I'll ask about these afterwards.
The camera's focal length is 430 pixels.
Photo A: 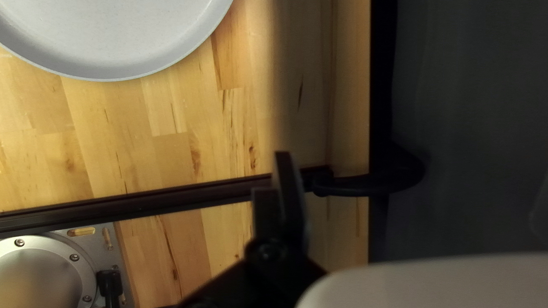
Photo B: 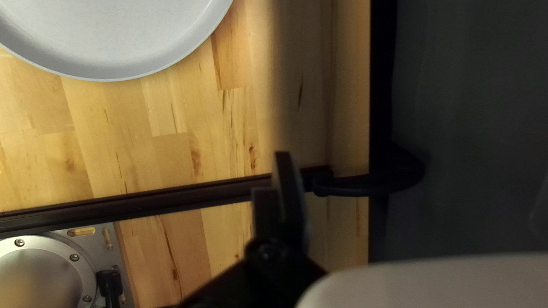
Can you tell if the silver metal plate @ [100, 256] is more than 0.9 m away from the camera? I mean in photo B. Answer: no
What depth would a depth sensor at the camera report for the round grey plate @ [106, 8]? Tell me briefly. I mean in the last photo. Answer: 0.37 m or so.
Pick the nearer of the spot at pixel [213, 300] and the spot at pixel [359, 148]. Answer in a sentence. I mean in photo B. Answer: I'd say the spot at pixel [213, 300].
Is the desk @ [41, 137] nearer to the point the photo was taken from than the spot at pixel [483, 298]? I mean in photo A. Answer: no
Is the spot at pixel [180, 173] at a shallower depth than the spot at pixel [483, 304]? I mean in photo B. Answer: no
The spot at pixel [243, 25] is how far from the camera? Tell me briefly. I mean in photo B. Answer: 0.40 m from the camera.
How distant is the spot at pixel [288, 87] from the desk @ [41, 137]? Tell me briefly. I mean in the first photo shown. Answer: roughly 0.24 m
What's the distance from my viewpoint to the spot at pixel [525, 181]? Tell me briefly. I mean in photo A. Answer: Estimated at 0.38 m.
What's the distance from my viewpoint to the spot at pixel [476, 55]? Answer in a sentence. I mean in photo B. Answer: Its depth is about 0.41 m.
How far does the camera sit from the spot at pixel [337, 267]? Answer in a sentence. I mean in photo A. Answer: It's about 0.52 m away.
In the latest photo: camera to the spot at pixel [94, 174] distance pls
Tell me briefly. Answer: Estimated at 0.42 m.
